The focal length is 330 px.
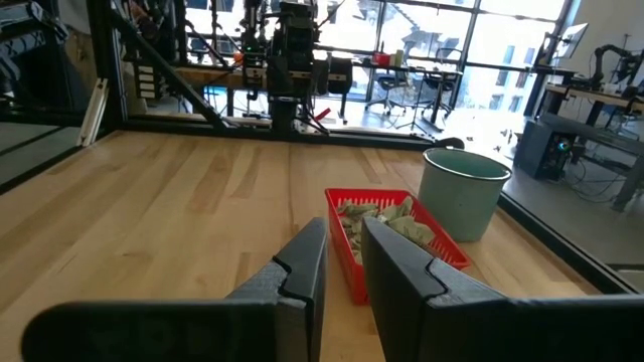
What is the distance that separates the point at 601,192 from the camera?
2.926 meters

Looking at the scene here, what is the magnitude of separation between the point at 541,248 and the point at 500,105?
4650mm

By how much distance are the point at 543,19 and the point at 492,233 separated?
5.020m

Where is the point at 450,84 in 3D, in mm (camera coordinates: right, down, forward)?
(1736, -1260, 4354)

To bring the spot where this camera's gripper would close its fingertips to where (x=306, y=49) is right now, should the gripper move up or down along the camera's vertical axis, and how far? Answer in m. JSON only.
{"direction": "up", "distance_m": 0.241}

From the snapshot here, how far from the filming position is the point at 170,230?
0.387 meters

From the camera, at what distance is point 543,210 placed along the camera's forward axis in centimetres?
253.2

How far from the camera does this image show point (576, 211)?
2.572 meters

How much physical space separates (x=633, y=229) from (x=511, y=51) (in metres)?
2.801

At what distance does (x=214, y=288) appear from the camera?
0.312 meters

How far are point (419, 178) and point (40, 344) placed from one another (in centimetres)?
62.2

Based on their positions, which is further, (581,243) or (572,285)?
(581,243)

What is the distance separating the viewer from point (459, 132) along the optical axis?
155.95 inches

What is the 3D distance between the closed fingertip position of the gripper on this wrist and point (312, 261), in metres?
0.037

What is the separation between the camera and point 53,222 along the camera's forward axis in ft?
1.237

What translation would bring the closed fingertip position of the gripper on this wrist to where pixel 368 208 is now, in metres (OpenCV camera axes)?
(0.045, 0.015, 0.268)

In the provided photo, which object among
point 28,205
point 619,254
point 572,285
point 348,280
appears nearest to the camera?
point 348,280

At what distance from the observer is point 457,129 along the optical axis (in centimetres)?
408.1

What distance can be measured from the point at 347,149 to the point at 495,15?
14.982 ft

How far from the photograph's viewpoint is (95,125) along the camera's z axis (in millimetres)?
626

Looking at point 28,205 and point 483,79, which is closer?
point 28,205

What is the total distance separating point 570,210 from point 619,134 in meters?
1.126

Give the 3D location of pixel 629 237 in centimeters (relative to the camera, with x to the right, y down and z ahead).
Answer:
(216.5, 41.0, 227.2)

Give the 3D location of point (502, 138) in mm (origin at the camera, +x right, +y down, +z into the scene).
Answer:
(2152, -485, 3843)

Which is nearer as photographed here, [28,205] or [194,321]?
[194,321]

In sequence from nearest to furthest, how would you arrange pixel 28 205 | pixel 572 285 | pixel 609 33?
pixel 572 285, pixel 28 205, pixel 609 33

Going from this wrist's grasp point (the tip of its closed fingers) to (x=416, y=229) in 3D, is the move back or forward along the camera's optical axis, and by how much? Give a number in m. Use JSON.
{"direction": "forward", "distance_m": 0.223}
